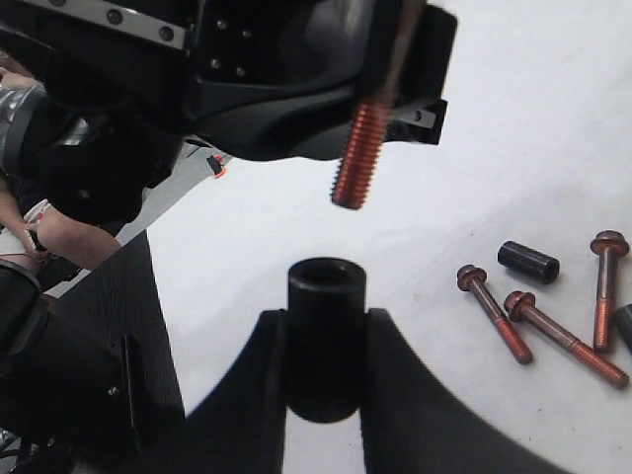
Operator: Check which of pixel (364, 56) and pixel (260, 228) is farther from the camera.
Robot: pixel (260, 228)
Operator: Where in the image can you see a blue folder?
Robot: Blue folder not found
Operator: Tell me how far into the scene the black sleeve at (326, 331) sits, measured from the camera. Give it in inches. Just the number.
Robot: 4.1
